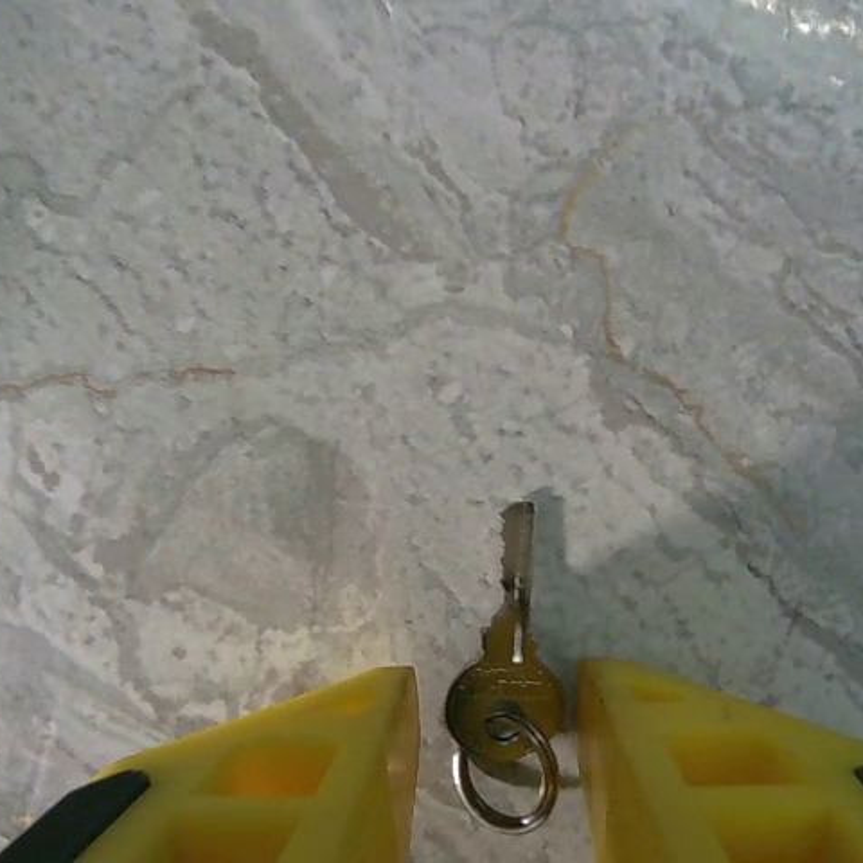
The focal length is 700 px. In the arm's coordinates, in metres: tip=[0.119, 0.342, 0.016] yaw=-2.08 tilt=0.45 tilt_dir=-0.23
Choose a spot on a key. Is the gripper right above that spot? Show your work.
Key: pixel (509, 678)
Where the gripper would land: (501, 698)
Gap right in the picture: about 0.001 m
Gap up in the picture: about 0.003 m
Picture right, in the arm's axes = (cos(yaw), sin(yaw)) = (cos(-2.08), sin(-2.08)) = (-0.487, -0.873)
Picture up, in the arm's axes = (-sin(yaw), cos(yaw)) = (0.873, -0.487)
Move = gap right * picture right + gap up * picture up = 0.001 * (-0.487, -0.873) + 0.003 * (0.873, -0.487) = (0.002, -0.002) m
New position = tip + move = (0.119, 0.342) + (0.002, -0.002) = (0.121, 0.340) m
Length of the move = sqrt(0.002^2 + (-0.002)^2) = 0.003 m
Lined up (within 0.02 m)? 0.003 < 0.02, so yes
